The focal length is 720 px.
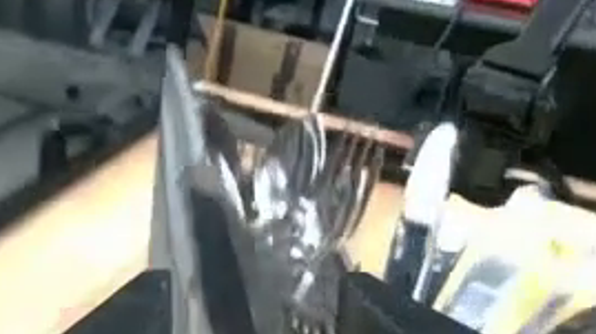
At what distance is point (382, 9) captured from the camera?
1.19m

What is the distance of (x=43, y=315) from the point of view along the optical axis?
488 millimetres

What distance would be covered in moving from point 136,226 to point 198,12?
1.97 m

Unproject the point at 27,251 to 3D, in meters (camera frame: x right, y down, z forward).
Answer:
(-0.219, 0.068, 0.554)

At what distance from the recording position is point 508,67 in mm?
786

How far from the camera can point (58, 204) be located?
0.63 meters

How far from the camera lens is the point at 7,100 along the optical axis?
3.27 m

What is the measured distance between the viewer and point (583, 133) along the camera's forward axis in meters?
1.15

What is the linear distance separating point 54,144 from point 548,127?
0.51 meters

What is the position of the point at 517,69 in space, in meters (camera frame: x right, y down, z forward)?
(0.217, -0.099, 0.778)

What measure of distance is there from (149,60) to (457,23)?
7.970ft

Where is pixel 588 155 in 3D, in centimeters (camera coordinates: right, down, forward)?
(42.6, -1.6, 116.4)

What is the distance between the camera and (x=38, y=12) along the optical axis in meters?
3.92

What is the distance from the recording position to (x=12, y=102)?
325.3 centimetres

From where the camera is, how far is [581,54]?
1094 millimetres
